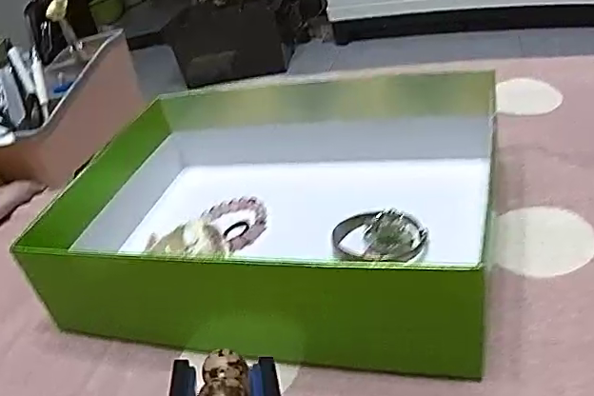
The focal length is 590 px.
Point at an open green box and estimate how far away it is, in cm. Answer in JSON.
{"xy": [265, 301], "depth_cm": 28.3}
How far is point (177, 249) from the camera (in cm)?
41.1
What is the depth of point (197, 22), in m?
1.844
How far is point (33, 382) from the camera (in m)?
0.356
